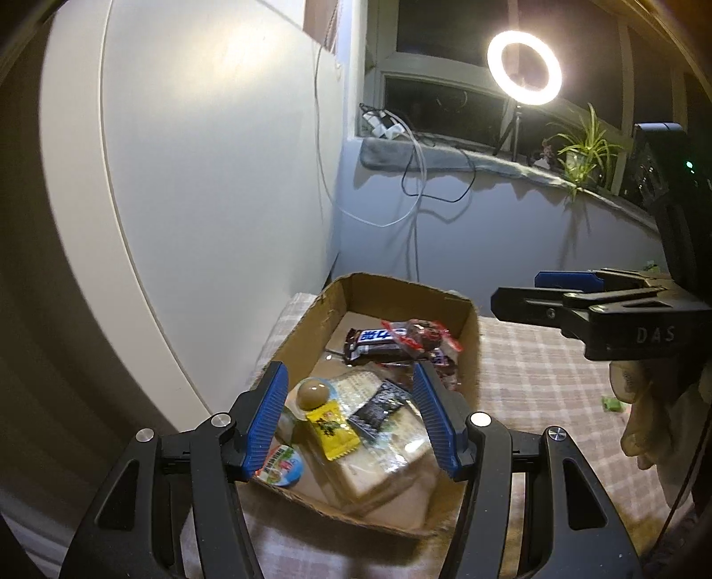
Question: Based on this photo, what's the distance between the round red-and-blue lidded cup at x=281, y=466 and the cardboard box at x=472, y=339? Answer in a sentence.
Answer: It's about 8.7 in.

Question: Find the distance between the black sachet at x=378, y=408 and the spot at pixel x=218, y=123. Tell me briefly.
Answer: Roughly 10.0 in.

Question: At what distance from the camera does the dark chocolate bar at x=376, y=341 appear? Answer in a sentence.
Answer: The camera is 11.3 in from the dark chocolate bar at x=376, y=341.

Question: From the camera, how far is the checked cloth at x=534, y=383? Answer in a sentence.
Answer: It's roughly 10.6 in from the lens.

